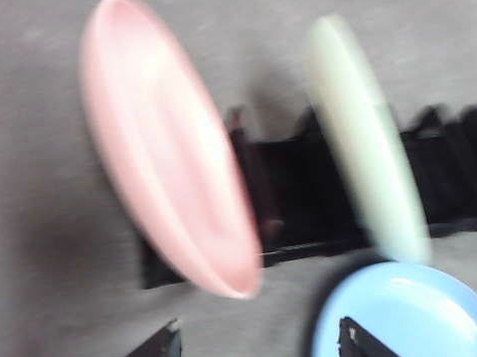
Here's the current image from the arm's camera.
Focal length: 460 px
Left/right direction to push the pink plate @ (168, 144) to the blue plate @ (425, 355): right.
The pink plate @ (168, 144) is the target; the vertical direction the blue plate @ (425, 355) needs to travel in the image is up.
